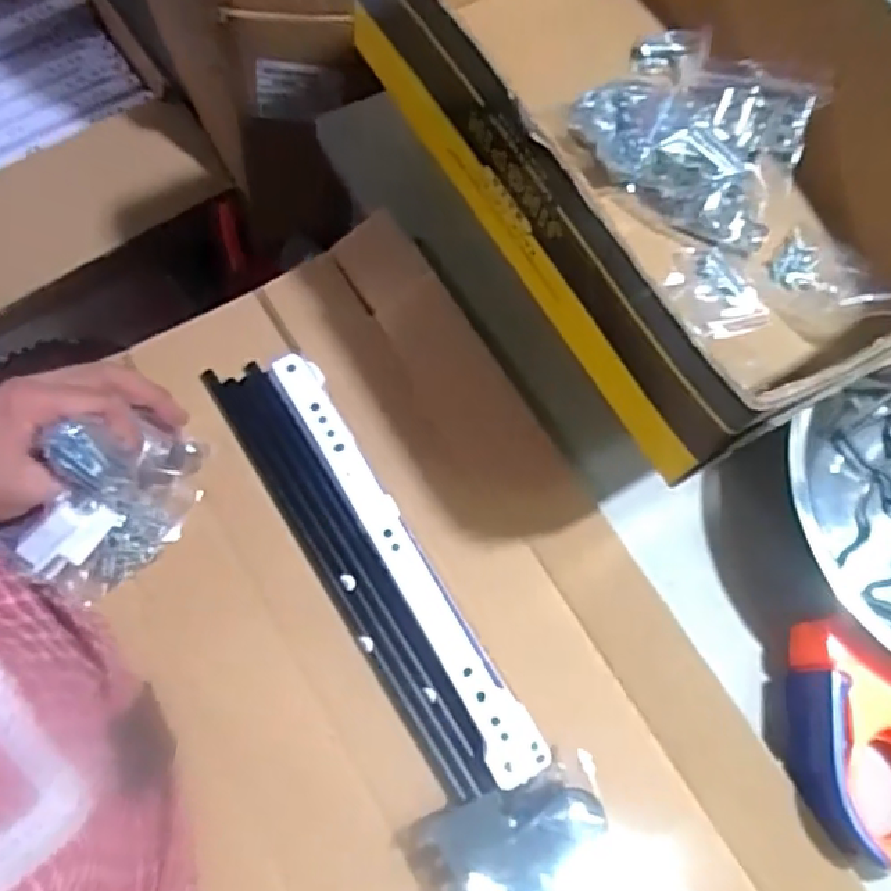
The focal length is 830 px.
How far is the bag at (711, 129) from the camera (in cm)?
50.0
